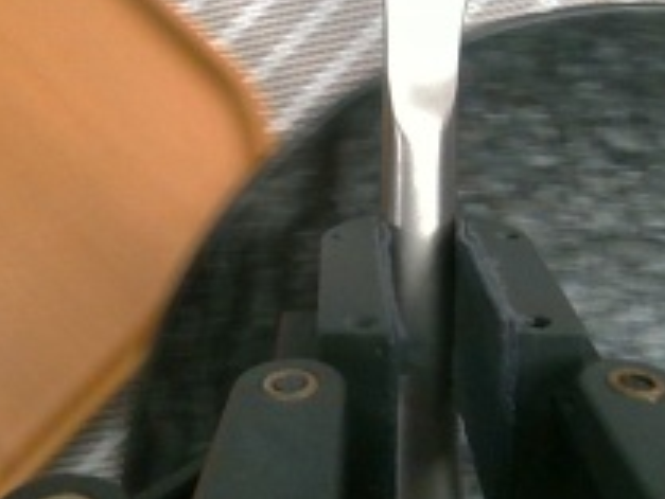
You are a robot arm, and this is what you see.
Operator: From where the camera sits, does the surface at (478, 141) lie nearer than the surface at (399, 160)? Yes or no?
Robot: No
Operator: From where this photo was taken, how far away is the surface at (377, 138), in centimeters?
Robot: Roughly 14.4 centimetres.
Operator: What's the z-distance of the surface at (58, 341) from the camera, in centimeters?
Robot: I'd say 16.5 centimetres.
